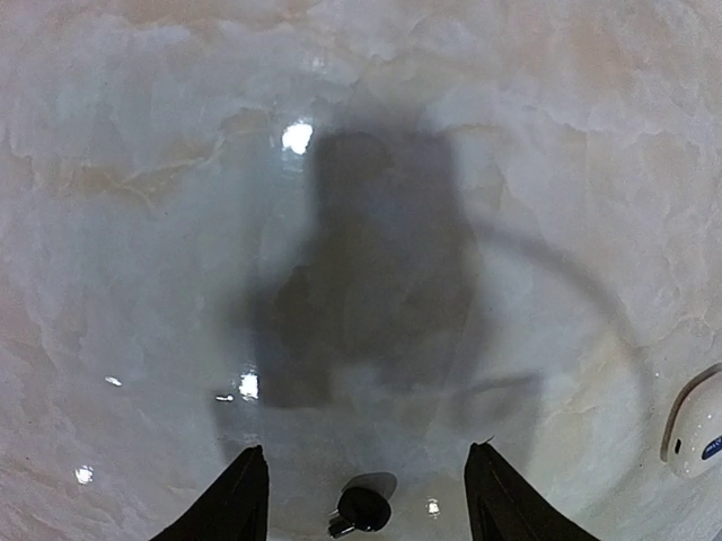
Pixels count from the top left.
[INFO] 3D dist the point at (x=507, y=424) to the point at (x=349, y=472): 5.7 cm
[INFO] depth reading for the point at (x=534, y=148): 9.6 cm
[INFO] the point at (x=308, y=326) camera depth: 10.4 cm
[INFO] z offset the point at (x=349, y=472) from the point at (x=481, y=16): 3.4 cm
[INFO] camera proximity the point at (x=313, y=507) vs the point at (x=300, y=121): the point at (x=300, y=121)
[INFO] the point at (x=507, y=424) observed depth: 11.9 cm
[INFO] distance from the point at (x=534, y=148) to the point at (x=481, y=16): 4.0 cm
